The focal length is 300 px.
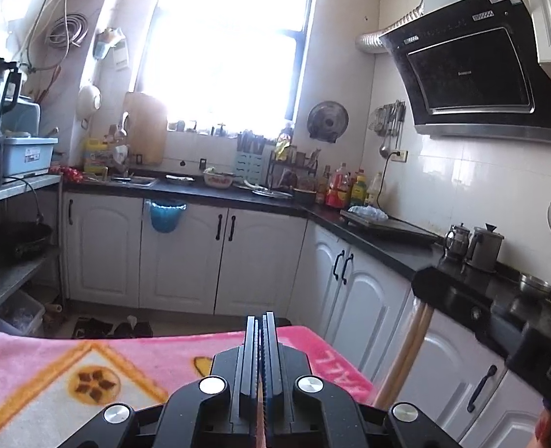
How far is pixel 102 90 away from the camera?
158.7cm

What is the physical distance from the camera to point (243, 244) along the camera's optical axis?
149.6 centimetres

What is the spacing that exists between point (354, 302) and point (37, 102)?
1865mm

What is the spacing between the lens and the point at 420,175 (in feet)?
5.058

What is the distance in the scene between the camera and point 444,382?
23.02 inches

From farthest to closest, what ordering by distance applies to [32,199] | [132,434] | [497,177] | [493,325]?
[32,199], [497,177], [493,325], [132,434]

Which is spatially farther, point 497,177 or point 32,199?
point 32,199

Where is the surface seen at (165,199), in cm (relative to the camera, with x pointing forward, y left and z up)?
(134.0, 50.6, 11.9)

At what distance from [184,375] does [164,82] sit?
75.68 inches

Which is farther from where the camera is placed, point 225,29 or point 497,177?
point 225,29

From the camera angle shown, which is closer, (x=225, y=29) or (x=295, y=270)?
(x=295, y=270)

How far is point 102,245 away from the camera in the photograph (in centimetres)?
131.0

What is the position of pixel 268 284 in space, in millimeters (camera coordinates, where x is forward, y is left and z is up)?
(1585, 35, -319)

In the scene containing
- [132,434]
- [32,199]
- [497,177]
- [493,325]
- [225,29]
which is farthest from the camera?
[225,29]

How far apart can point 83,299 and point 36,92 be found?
3.958 feet

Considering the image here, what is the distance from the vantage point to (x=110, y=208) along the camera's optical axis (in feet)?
4.208

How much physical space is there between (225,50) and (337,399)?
2241 millimetres

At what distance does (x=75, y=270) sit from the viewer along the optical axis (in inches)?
51.06

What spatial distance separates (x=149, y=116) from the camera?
1.717m

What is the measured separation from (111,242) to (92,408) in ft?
3.779

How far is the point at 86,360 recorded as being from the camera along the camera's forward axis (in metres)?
0.406

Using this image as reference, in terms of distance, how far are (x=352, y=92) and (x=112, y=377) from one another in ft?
7.235

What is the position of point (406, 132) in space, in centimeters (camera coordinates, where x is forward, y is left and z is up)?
(168.5, -80.3, 57.6)
